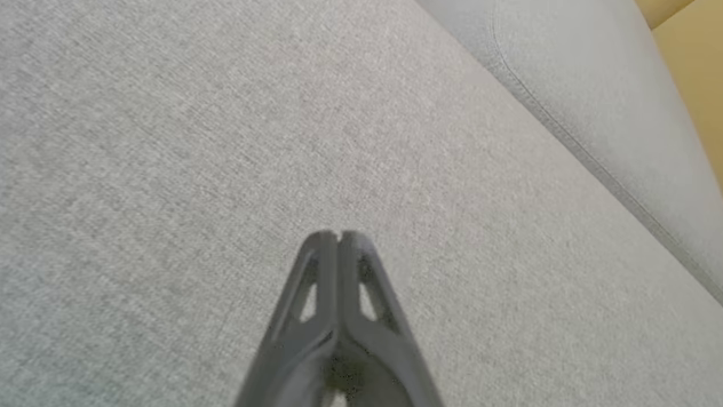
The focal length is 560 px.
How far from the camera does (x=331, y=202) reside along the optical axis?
208mm

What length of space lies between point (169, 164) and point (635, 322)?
0.28 metres

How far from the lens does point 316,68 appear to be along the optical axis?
248mm

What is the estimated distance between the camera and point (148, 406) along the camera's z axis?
0.440 ft

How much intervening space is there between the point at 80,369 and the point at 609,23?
0.97 m

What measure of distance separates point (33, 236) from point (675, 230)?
2.279 feet

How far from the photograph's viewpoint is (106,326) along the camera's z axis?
0.14 m

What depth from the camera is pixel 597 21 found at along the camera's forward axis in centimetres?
85.7

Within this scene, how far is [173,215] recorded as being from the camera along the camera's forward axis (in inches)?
6.42

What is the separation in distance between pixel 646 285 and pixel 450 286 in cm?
20.7

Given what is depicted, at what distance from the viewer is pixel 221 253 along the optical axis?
16.7 cm

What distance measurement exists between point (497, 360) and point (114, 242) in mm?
152

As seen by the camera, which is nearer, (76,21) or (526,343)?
(76,21)

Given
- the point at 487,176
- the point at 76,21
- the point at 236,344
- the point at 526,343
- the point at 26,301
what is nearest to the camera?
the point at 26,301

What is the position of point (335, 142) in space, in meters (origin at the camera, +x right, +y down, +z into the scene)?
(-0.011, -0.025, 0.228)

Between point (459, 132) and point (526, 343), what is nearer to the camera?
point (526, 343)

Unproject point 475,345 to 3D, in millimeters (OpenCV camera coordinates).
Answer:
(44, 56, 220)

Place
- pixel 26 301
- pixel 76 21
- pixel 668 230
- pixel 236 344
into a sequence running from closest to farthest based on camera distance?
pixel 26 301 < pixel 236 344 < pixel 76 21 < pixel 668 230

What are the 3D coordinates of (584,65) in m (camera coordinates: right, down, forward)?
(0.264, -0.164, 0.676)

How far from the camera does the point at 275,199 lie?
0.627 ft

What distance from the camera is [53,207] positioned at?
14.2 centimetres

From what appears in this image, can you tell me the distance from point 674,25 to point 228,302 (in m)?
1.64

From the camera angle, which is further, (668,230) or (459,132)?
(668,230)
